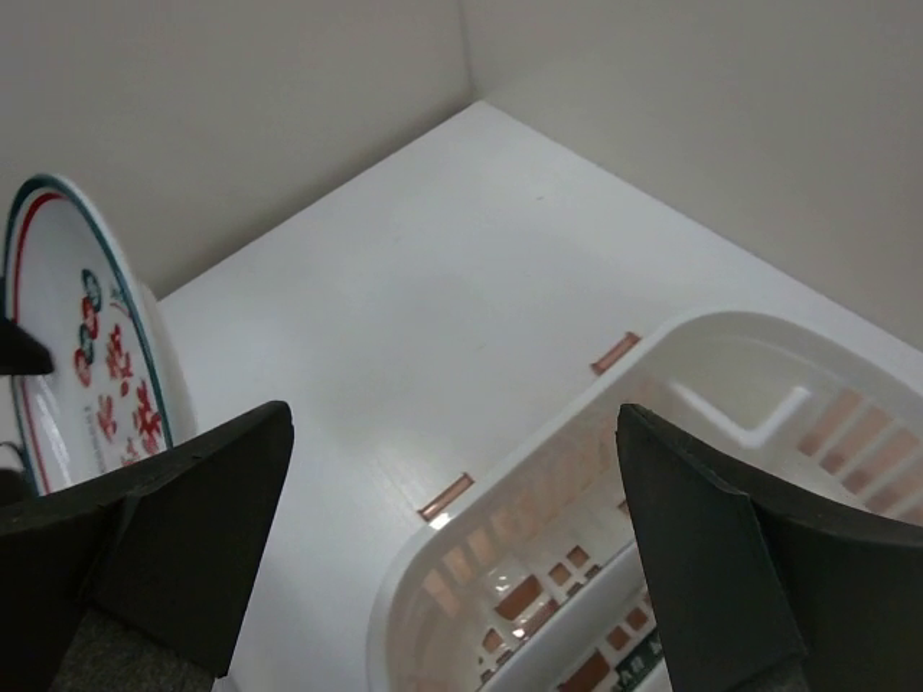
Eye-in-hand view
Query: The dish rack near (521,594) sits on which side of the fingers, left or right?
Result: That's right.
Query: gripper pushed 9 cm where it points... still short of the white plate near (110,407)?
Result: no
Query: How far is it, along the gripper's heading, from the fingertips to the dish rack in cm?
Result: About 5.6 cm, forward only.
